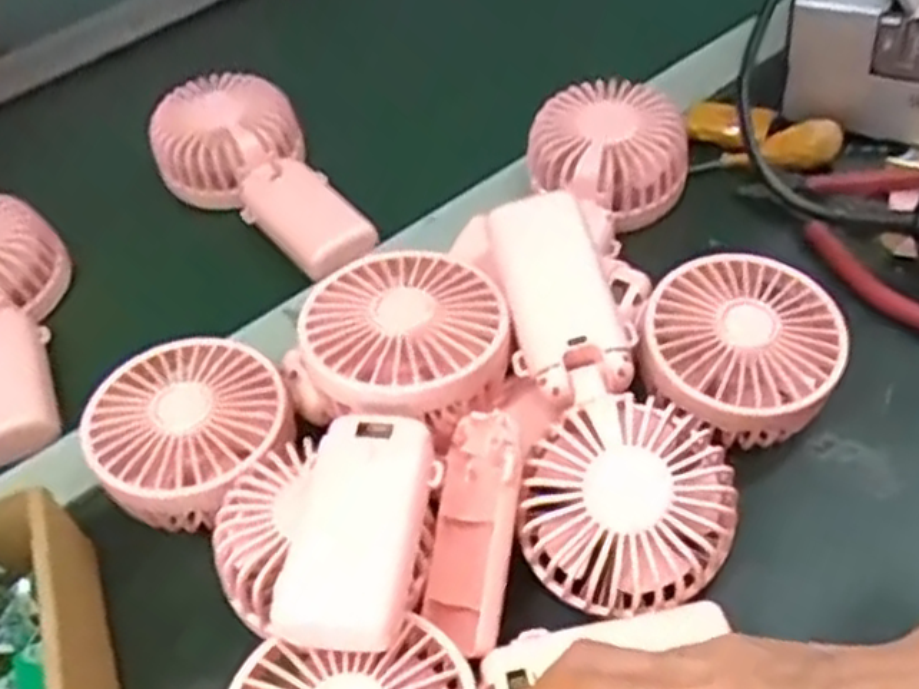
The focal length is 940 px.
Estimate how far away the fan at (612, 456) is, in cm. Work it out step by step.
Opposite edges: (566, 191), (609, 617)
Actual size ≈ 17.9 cm
Size in pixels = √((609 − 566)² + (617 − 191)²) = 428 px
Distance from the camera = focal length × actual size ÷ size in pixels = 940 × 17.9 ÷ 428 = 39.3 cm
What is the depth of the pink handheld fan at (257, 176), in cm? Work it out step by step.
Opposite edges: (186, 81), (320, 280)
Actual size ≈ 14.2 cm
Size in pixels = √((320 − 186)² + (280 − 81)²) = 240 px
Distance from the camera = focal length × actual size ÷ size in pixels = 940 × 14.2 ÷ 240 = 55.6 cm
